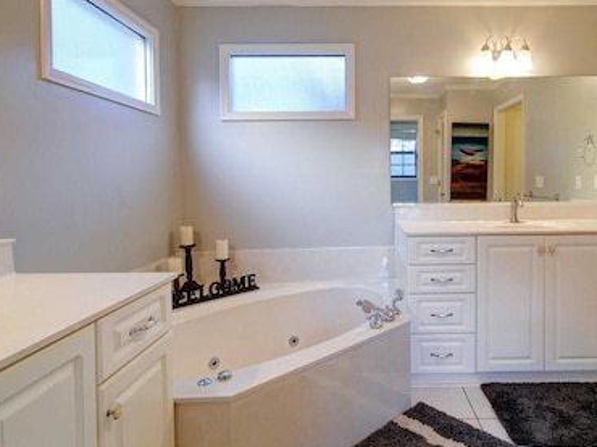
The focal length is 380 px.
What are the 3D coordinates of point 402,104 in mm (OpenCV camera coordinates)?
(729, -822, 2445)

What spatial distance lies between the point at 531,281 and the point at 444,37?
1657mm

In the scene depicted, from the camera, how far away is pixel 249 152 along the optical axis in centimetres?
265

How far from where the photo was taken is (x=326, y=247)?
8.71 feet

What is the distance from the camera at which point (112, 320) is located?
1.09m

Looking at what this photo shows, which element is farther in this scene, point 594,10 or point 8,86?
point 594,10

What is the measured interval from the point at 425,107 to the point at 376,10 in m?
0.73

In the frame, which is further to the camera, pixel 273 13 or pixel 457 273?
pixel 273 13

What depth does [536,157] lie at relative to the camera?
91.6 inches

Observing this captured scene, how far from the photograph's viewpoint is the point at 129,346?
1173 millimetres

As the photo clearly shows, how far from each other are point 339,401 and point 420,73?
2017 millimetres

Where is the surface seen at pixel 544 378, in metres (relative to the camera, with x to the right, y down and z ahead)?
(1.41, 0.88, 2.02)

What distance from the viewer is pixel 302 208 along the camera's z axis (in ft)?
8.70

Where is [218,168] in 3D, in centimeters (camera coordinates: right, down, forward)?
(-50, -39, 269)

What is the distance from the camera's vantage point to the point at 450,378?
2088 mm

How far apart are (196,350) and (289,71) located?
1804mm

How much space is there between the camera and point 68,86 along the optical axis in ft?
5.68

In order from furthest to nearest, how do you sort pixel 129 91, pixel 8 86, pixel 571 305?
1. pixel 129 91
2. pixel 571 305
3. pixel 8 86

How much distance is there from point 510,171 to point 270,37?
1871 millimetres

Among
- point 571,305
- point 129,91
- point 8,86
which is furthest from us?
point 129,91

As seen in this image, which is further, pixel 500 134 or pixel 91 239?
pixel 500 134

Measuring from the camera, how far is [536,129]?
2316 mm

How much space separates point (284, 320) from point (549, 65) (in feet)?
7.99
